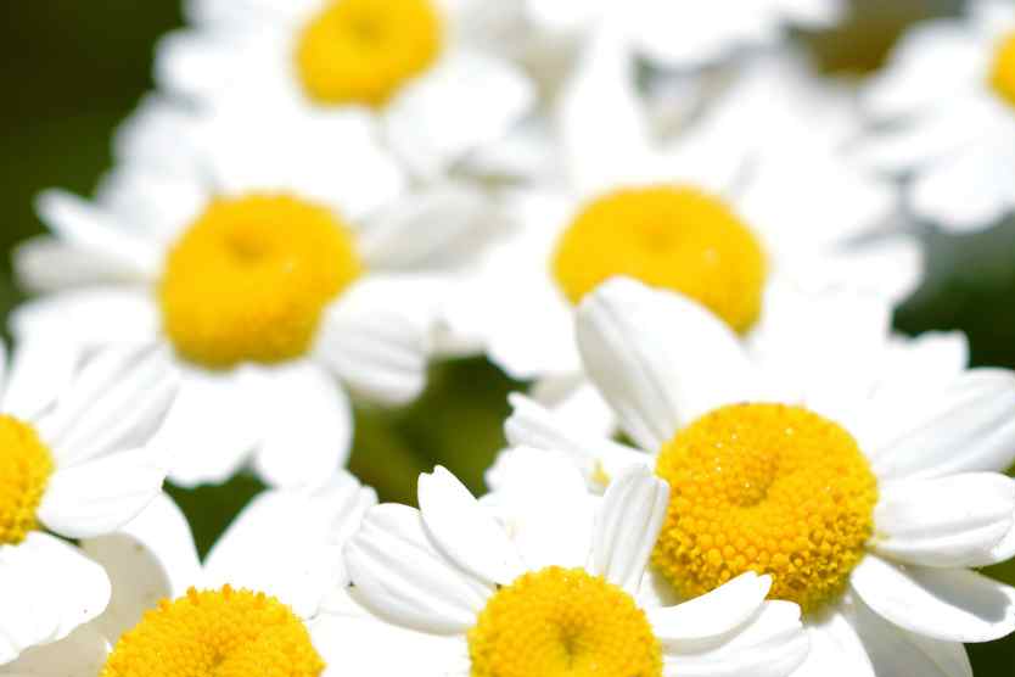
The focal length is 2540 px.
* **the white petal at 940,600 z distance from camera:** 88 mm
* **the daisy flower at 818,491 → the white petal at 940,600 length:** 6 mm
* **gripper opening for the daisy flower at 818,491:** 18 mm
